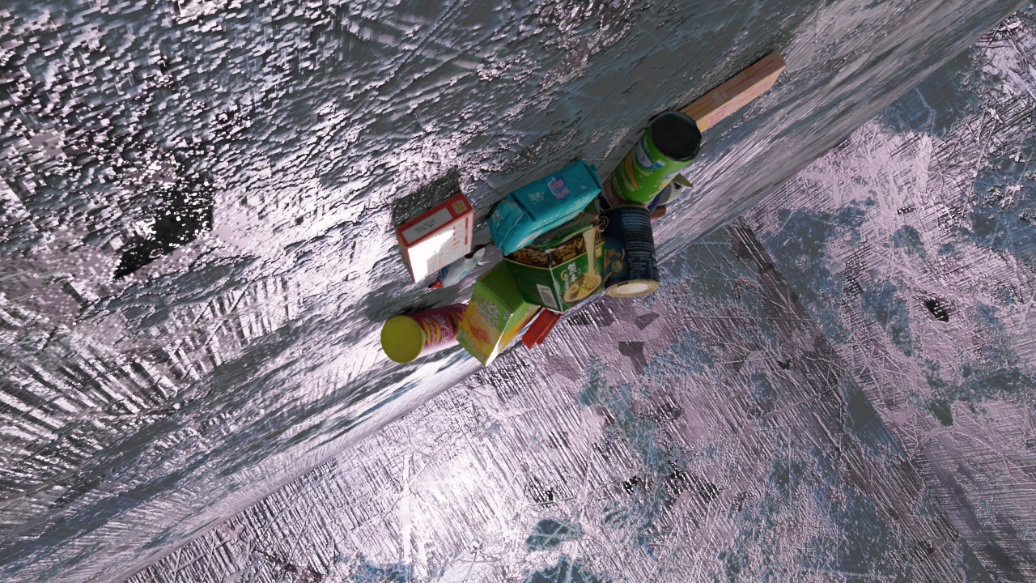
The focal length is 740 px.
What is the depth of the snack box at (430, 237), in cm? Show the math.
Opposite edges: (402, 257), (474, 217)
Real size across the view ≈ 8.8 cm
Size in the image = √((474 − 402)² + (257 − 217)²) = 82 px
Depth = focal length × real size / size in the image = 740 × 8.8 / 82 = 79.4 cm
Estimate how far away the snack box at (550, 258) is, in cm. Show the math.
Opposite edges: (517, 288), (604, 240)
Real size across the view ≈ 13.0 cm
Size in the image = √((604 − 517)² + (288 − 240)²) = 99 px
Depth = focal length × real size / size in the image = 740 × 13.0 / 99 = 97.2 cm
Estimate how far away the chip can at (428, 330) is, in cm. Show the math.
Opposite edges: (380, 342), (459, 326)
Real size across the view ≈ 12.8 cm
Size in the image = √((459 − 380)² + (342 − 326)²) = 81 px
Depth = focal length × real size / size in the image = 740 × 12.8 / 81 = 116.9 cm
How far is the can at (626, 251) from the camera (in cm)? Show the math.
Opposite edges: (627, 205), (632, 297)
Real size across the view ≈ 12.5 cm
Size in the image = √((632 − 627)² + (297 − 205)²) = 92 px
Depth = focal length × real size / size in the image = 740 × 12.5 / 92 = 100.5 cm
